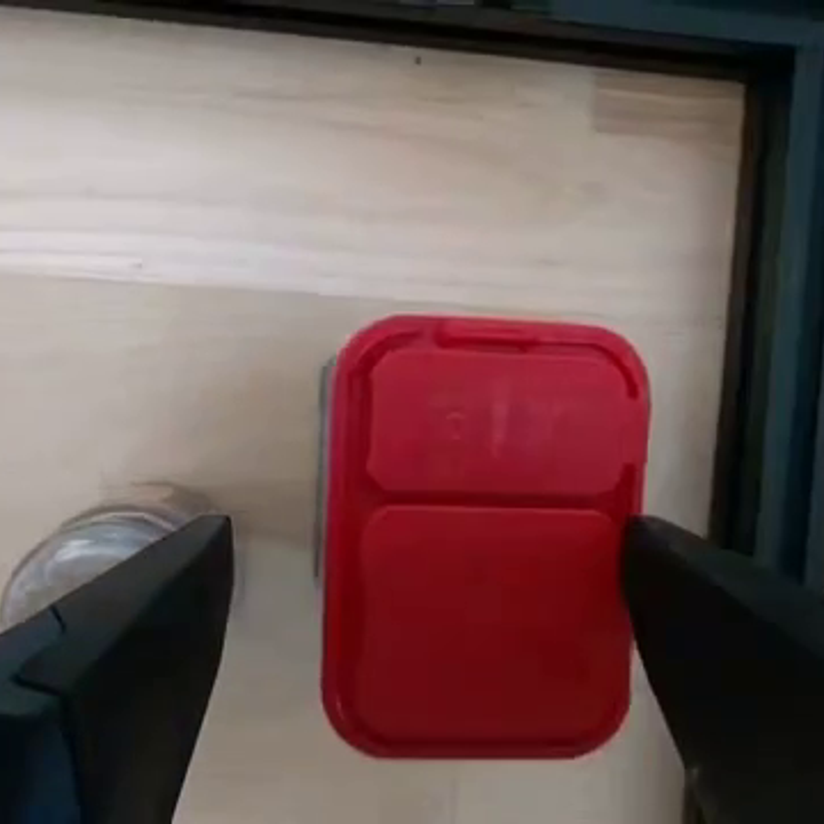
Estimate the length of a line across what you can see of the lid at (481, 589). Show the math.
True span ~ 6.5 cm
Opposite edges: (477, 756), (490, 322)
Span in the image = sqrt((490 - 477)**2 + (756 - 322)**2) = 434 px
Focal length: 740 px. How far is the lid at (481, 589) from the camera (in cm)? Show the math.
Depth = focal length * true span / span in the image = 740 * 6.5 / 434 = 11.1 cm
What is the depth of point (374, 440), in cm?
10.6
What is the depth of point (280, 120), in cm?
18.1
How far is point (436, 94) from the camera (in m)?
0.18
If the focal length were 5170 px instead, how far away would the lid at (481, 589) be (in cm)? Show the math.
Depth = focal length * true span / span in the image = 5170 * 6.5 / 434 = 77.4 cm
